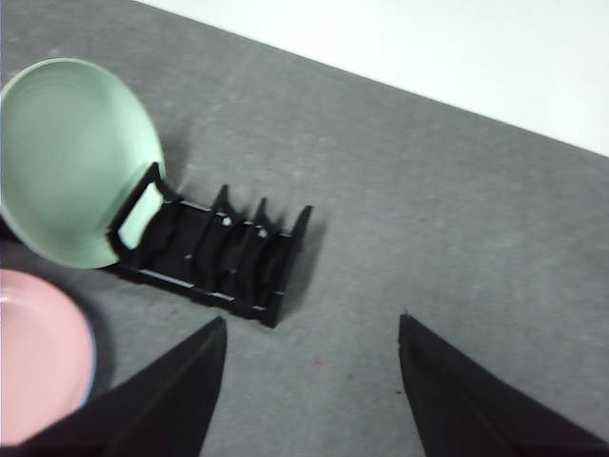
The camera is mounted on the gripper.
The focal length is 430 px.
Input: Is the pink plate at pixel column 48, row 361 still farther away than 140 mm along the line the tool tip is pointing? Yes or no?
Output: yes
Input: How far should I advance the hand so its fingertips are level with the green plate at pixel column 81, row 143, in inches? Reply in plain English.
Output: In the gripper's forward direction, the gap from the tips to the green plate at pixel column 81, row 143 measures 13.1 in.
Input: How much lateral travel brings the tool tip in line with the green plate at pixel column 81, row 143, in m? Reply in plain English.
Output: I need to move sideways to line up with the green plate at pixel column 81, row 143, and the move is 0.232 m left.
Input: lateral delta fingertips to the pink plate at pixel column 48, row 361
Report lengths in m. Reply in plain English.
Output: Relative to the jaws, the side-to-side position of the pink plate at pixel column 48, row 361 is 0.242 m left.
